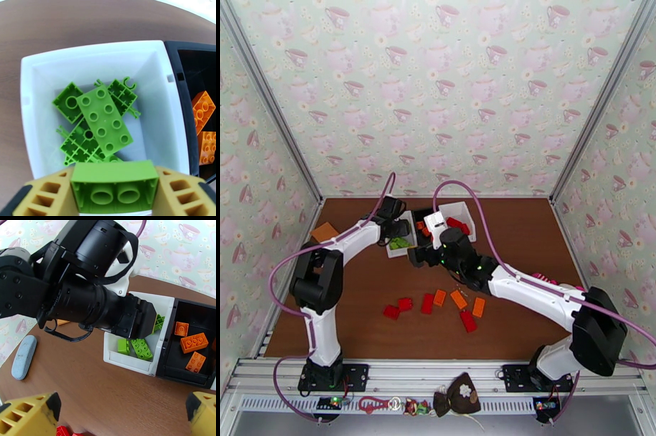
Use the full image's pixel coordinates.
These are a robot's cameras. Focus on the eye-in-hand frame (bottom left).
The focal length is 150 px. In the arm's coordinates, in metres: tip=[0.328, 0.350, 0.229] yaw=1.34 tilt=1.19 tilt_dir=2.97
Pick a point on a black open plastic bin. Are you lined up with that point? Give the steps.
Black open plastic bin: at (167, 344)
Where the gripper would land if lowered vertically: (143, 423)
Offset right in the picture ~ 0.055 m
Offset up in the picture ~ 0.134 m
Picture right, in the arm's axes = (cos(yaw), sin(yaw)) = (cos(1.34), sin(1.34)) = (0.229, 0.973)
Picture up, in the arm's axes = (-sin(yaw), cos(yaw)) = (-0.973, 0.229)
Move = offset right * picture right + offset up * picture up = 0.055 * (0.229, 0.973) + 0.134 * (-0.973, 0.229) = (-0.118, 0.084) m
Target = tip + move = (0.328, 0.350) + (-0.118, 0.084) = (0.210, 0.434) m
Length of the move = sqrt((-0.118)**2 + 0.084**2) = 0.145 m
Lined up (within 0.02 m)? 0.145 >= 0.02, so no
